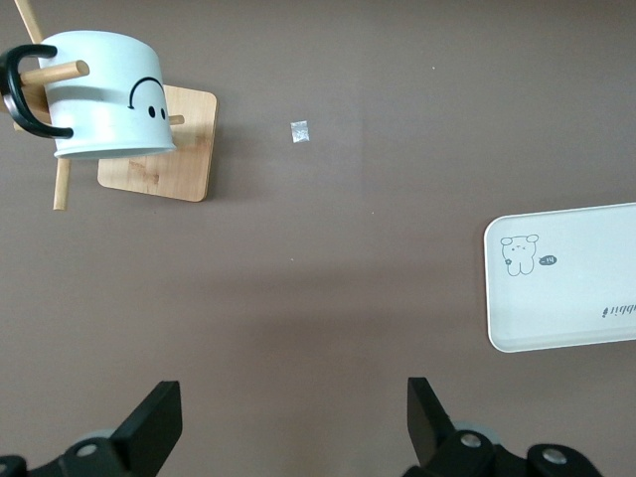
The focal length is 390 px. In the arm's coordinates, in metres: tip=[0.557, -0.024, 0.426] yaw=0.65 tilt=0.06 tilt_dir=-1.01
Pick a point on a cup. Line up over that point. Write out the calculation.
Cup: at (109, 113)
Going straight down, the gripper lands at: (316, 242)
Gap right in the picture ≈ -0.149 m
Gap up in the picture ≈ 0.143 m
Picture right, in the arm's axes = (cos(yaw), sin(yaw)) = (cos(0.65), sin(0.65)) = (0.796, 0.605)
Picture up, in the arm's axes = (-sin(yaw), cos(yaw)) = (-0.605, 0.796)
Move = gap right · picture right + gap up · picture up = -0.149 · (0.796, 0.605) + 0.143 · (-0.605, 0.796) = (-0.205, 0.024) m
New position = tip + move = (0.557, -0.024) + (-0.205, 0.024) = (0.352, 0.000) m
Length of the move = √((-0.205)² + 0.024²) = 0.206 m
Lined up before moving (within 0.02 m)? 0.206 ≥ 0.02, so no
